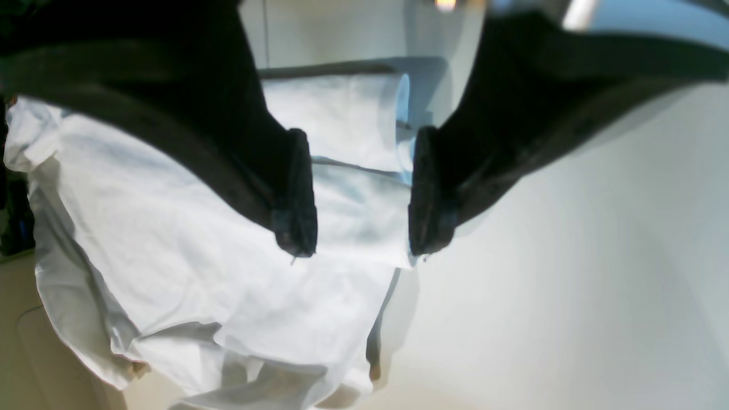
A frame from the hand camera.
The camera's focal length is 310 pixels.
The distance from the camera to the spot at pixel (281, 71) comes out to 20 centimeters.
